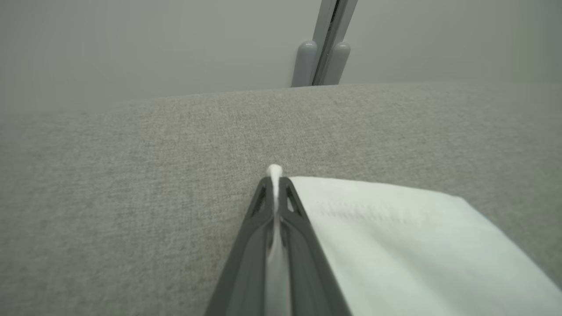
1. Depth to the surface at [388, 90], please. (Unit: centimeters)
17.5 centimeters
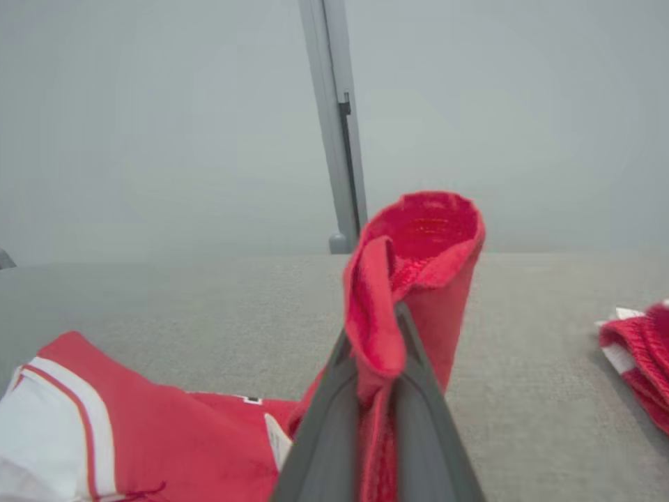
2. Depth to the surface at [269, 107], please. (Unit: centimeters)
66.0 centimeters
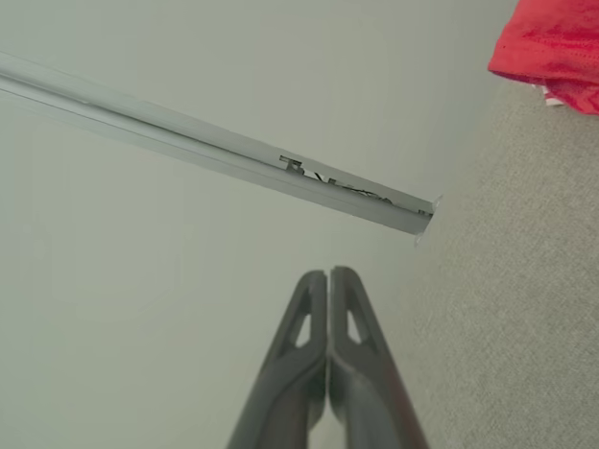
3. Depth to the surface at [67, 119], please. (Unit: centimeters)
74.5 centimeters
